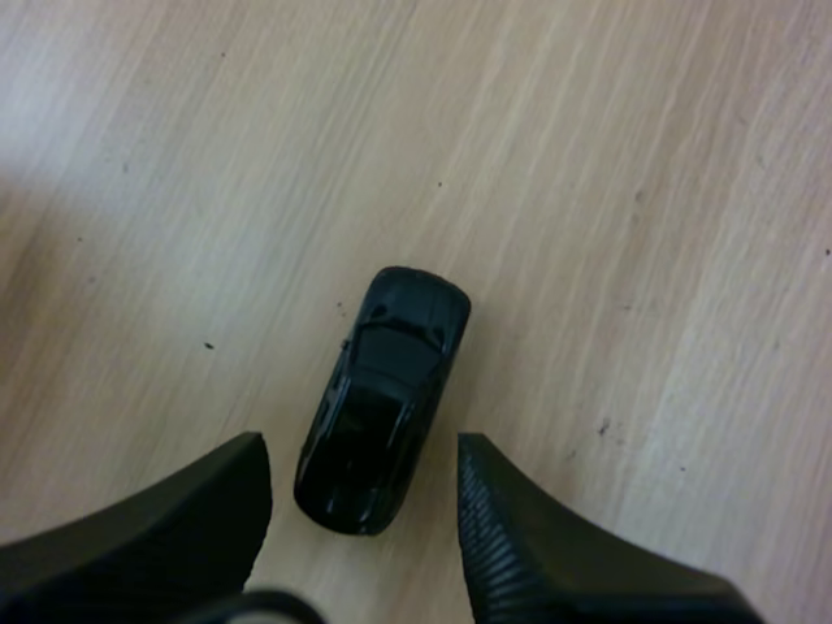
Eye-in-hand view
A gripper closing on the black car at x=384, y=390 needs an opening of about 0.027 metres.
At its longest, the black car at x=384, y=390 measures roughly 0.067 metres.
In this image, the depth of the bench at x=624, y=194 is roughly 0.142 metres.
